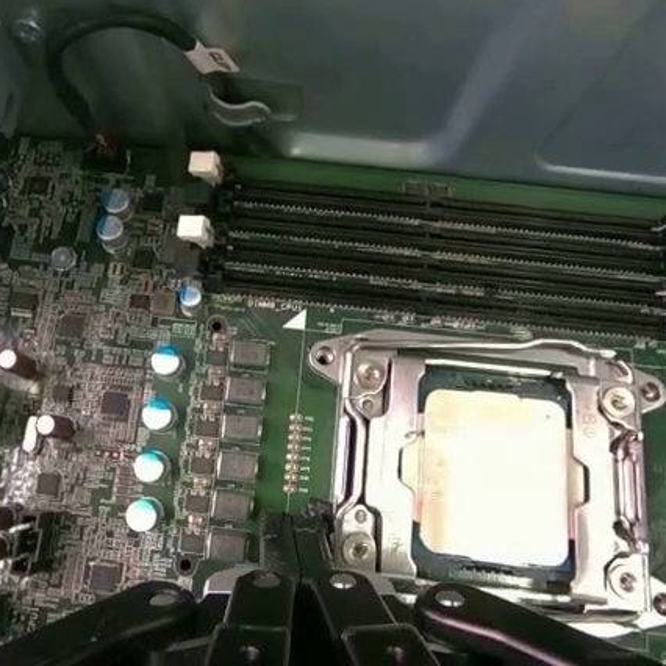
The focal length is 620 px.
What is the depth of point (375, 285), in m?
0.188
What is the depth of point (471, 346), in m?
0.181
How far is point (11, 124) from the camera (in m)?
0.164
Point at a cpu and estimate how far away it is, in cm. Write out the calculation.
Position in the image: (491, 466)
Endpoints: (483, 561), (486, 391)
Size in the image = sqrt((486 - 483)^2 + (561 - 391)^2) = 170 px
Actual size: about 4.4 cm
Depth = focal length * actual size / size in the image = 620 * 4.4 / 170 = 16.0 cm
